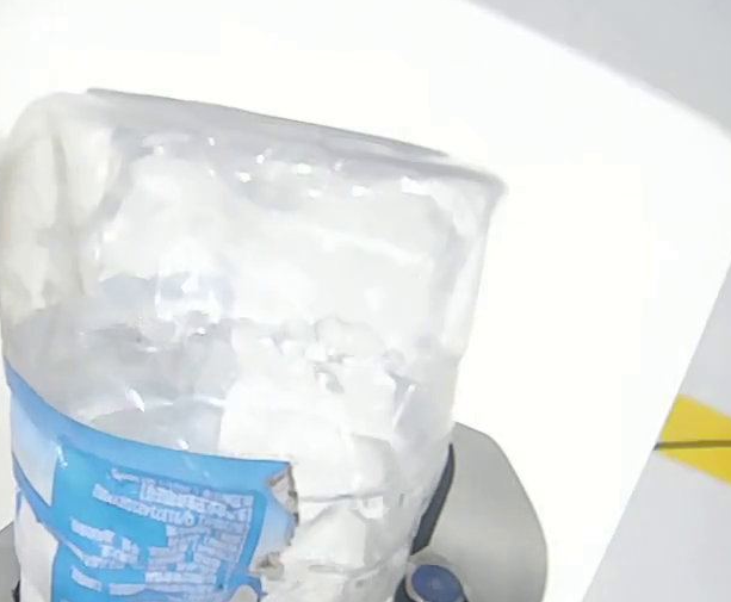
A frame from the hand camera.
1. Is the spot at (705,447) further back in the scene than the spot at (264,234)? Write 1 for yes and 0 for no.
1
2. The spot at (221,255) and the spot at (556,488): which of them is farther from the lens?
The spot at (556,488) is the farther one.
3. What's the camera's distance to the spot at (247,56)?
Around 10.5 inches.
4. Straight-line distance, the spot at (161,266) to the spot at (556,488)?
Close to 9.8 inches.
